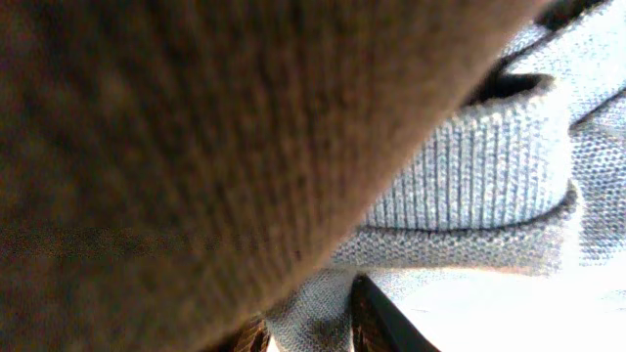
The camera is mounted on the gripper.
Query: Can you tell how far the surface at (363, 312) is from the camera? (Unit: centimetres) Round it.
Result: 8 cm
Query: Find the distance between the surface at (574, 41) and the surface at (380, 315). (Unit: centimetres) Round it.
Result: 7 cm
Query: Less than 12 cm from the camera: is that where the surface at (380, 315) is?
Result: Yes
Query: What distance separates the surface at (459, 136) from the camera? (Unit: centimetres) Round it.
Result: 5 cm
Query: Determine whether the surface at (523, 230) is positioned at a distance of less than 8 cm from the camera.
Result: Yes
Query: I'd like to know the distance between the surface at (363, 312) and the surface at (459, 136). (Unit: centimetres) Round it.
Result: 5 cm
